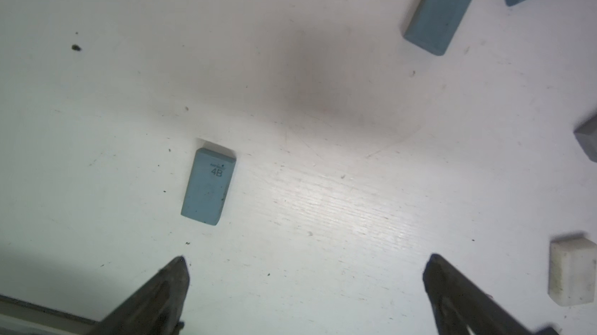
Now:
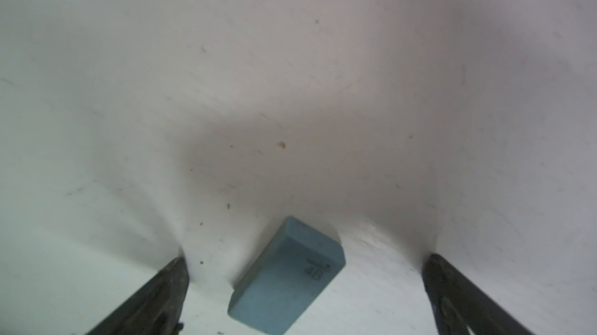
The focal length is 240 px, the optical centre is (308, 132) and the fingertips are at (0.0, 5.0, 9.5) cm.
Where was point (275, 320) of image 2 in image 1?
[207, 211]
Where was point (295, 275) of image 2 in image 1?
[207, 176]
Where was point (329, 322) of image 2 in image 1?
[248, 216]
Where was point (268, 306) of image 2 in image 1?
[200, 201]
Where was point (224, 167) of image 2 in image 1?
[162, 128]
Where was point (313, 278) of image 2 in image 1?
[217, 175]
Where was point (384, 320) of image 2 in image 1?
[281, 207]
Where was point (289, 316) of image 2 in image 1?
[214, 207]
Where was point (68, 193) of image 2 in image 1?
[89, 164]
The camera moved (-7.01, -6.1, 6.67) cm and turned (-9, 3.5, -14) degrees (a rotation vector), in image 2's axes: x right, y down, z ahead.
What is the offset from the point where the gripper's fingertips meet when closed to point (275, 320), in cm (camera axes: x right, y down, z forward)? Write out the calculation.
Match in image 1: (207, 211)
Lens distortion: small
Without the rotation = (207, 211) rotated by (9, -3.5, 14) degrees = (181, 145)
Parallax in y = 145 - 320 = -175 px
Pixels from centre = 145 - 132 = 13 px
Depth = (focal length * move down - pixels from centre * move ahead) / parallax = (240 * (-6.1) - 13 * 6.67) / (-175) = (-1464 - 86.71) / (-175) = -1550.71 / (-175) = 8.9 cm
Right of the camera: about -1.2 cm
Down from the camera: about 6.5 cm
Offset = (right, down, depth) - fingertips = (-1.2, 6.5, 8.9) - (0.0, 5.0, 9.5) = (-1.2, 1.5, -0.6) cm
Between the fingers? maybe
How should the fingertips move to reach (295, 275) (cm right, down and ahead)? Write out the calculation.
Match in image 1: (207, 176)
Lens distortion: small
Without the rotation = (207, 176) rotated by (9, -3.5, 14) degrees = (187, 111)
Parallax in y = 111 - 275 = -164 px
Pixels from centre = 111 - 132 = -21 px
Depth = (focal length * move down - pixels from centre * move ahead) / parallax = (240 * (-6.1) - (-21) * 6.67) / (-164) = (-1464 - (-140.07)) / (-164) = -1323.93 / (-164) = 8.1 cm
Right of the camera: about -0.4 cm
Down from the camera: about 4.5 cm
Offset = (right, down, depth) - fingertips = (-0.4, 4.5, 8.1) - (0.0, 5.0, 9.5) = (-0.4, -0.5, -1.4) cm
Between the fingers? maybe
